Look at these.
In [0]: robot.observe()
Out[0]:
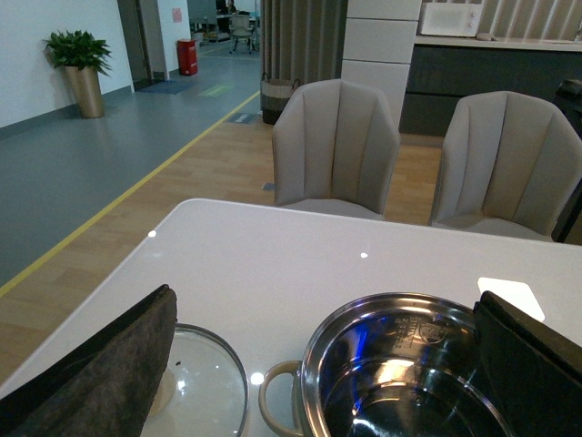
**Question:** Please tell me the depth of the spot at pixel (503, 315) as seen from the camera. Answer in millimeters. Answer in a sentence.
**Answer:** The spot at pixel (503, 315) appears at a camera distance of 88 millimetres.

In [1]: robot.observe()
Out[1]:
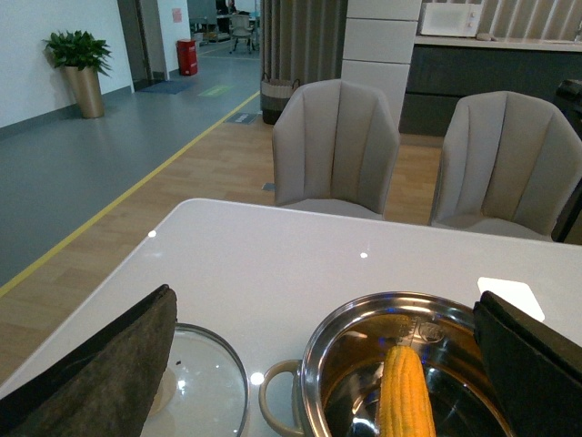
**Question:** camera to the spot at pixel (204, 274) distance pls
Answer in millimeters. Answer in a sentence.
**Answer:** From the viewpoint of this photo, the spot at pixel (204, 274) is 658 millimetres away.

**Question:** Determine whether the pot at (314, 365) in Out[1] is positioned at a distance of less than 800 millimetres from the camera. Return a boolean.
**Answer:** true

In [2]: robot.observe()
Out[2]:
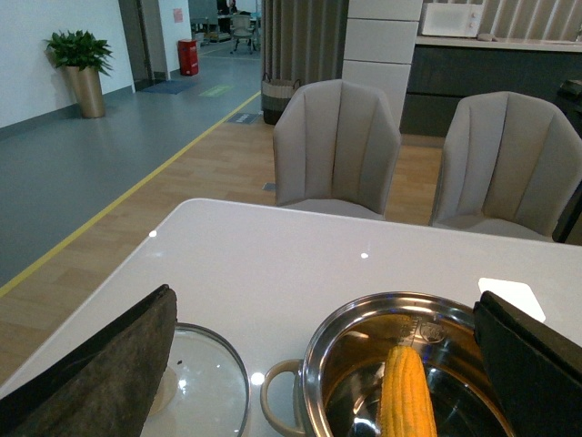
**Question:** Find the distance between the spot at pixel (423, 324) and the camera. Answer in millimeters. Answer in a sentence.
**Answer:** Along the camera's viewing axis, the spot at pixel (423, 324) is 393 millimetres out.

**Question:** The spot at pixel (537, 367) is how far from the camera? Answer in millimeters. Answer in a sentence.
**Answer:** The spot at pixel (537, 367) lies at roughly 77 millimetres from the camera.

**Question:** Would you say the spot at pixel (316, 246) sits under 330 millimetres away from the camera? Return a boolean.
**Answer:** false

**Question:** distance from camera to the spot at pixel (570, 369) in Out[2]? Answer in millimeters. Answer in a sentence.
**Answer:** Along the camera's viewing axis, the spot at pixel (570, 369) in Out[2] is 70 millimetres out.

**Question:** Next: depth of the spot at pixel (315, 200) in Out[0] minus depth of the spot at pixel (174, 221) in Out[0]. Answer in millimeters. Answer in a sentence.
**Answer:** From the camera, the spot at pixel (315, 200) in Out[0] is more distant than the spot at pixel (174, 221) in Out[0] by 695 millimetres.

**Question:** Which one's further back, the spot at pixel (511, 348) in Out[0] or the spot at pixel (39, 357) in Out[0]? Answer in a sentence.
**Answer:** Looking at the spot at pixel (511, 348) in Out[0] and the spot at pixel (39, 357) in Out[0], the one further back is the spot at pixel (39, 357) in Out[0].

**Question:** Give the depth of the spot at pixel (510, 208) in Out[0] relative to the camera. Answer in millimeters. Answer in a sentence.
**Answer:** Relative to the camera, the spot at pixel (510, 208) in Out[0] sits at a depth of 1334 millimetres.

